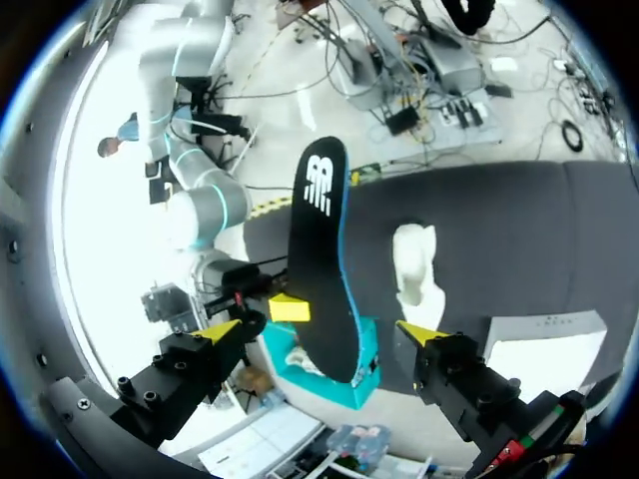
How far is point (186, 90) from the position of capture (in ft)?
6.57

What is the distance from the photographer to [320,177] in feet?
0.59

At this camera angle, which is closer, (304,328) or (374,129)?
(304,328)

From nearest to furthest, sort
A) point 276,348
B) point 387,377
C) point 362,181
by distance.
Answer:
point 387,377, point 276,348, point 362,181

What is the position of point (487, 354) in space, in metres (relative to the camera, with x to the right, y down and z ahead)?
(0.391, 0.258, 0.329)

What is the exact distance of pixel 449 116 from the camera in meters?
0.79

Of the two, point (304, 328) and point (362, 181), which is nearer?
point (304, 328)

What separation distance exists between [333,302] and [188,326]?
2.79 meters

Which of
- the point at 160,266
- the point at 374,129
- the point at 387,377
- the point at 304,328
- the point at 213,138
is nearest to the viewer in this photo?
the point at 304,328

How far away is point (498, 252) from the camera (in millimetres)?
351

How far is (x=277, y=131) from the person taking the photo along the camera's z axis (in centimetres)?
174.6

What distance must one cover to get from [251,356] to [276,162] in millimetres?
3103

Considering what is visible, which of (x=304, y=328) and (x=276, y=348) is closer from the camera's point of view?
(x=304, y=328)

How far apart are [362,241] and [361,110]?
0.92 m

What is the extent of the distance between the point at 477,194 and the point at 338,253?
0.40 metres

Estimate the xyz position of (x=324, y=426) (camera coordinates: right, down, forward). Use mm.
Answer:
(55, 2765, 2334)

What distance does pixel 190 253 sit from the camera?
322mm

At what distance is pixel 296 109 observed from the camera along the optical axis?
5.126 ft

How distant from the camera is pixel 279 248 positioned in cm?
80.6

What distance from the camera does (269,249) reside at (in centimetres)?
85.0

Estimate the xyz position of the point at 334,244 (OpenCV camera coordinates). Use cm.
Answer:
(1.1, 0.0, 17.2)

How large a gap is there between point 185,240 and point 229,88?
3039mm

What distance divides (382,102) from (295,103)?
959 mm
